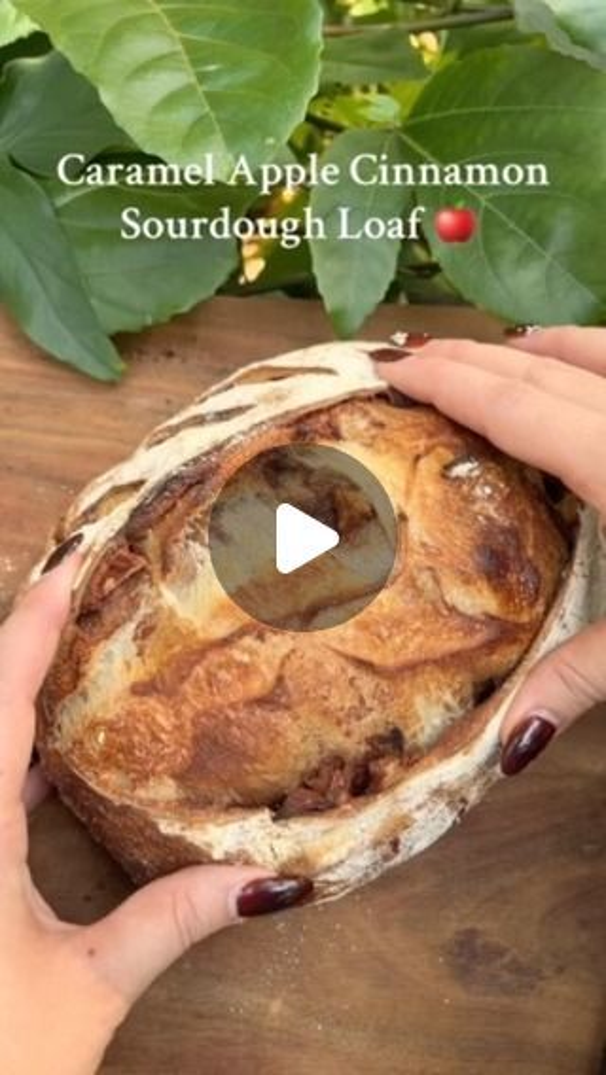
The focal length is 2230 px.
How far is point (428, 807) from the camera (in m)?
0.757
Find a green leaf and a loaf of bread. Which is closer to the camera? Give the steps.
Green leaf: at (356, 256), depth ≈ 83.7 cm
Loaf of bread: at (300, 701), depth ≈ 73.9 cm
Compare the depths: 73.9 < 83.7
Closer: loaf of bread
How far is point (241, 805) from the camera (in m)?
0.744
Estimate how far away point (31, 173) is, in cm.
85.6
